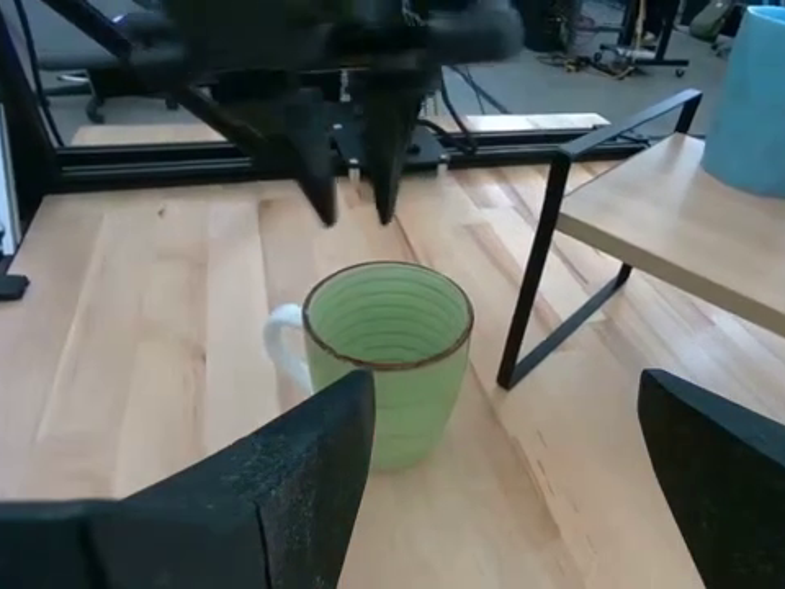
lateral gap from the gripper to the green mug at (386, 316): 0.056 m left
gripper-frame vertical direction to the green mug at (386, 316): down
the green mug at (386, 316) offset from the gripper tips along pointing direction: 0.193 m
